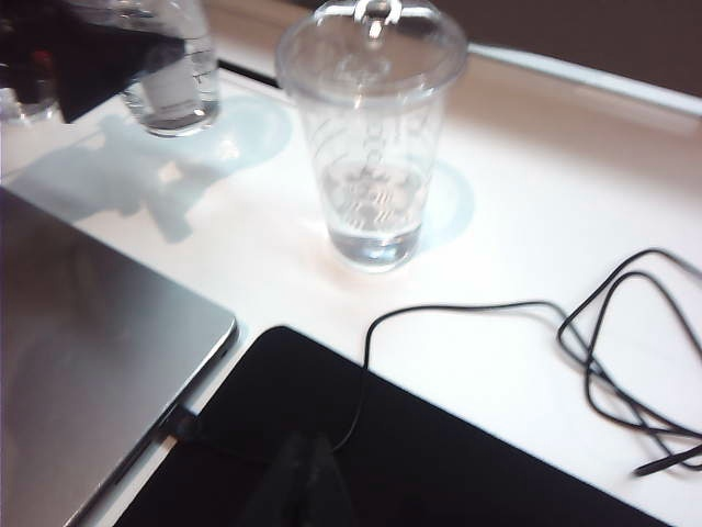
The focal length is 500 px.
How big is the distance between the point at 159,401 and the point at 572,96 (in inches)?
16.48

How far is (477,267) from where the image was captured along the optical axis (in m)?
0.34

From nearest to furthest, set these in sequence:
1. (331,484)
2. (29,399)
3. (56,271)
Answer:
1. (331,484)
2. (29,399)
3. (56,271)

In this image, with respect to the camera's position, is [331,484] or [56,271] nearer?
[331,484]

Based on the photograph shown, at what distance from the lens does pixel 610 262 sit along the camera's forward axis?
0.34m

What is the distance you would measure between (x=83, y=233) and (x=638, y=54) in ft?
1.47

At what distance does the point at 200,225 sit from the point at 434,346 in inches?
7.80

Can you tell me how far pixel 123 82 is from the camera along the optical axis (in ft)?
0.98

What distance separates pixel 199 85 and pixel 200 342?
0.564 ft

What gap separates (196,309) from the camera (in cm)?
30.9

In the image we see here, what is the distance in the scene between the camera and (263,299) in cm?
33.6

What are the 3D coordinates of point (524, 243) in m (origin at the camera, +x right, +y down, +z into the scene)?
(0.119, -0.013, 0.355)

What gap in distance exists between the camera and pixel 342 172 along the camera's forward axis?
0.27 meters

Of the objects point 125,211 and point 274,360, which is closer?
point 274,360

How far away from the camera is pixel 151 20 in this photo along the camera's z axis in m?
0.29

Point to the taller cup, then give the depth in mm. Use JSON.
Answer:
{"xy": [373, 144], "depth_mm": 246}

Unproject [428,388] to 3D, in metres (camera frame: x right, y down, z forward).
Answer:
(0.042, 0.074, 0.293)

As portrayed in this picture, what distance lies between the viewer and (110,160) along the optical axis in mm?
429
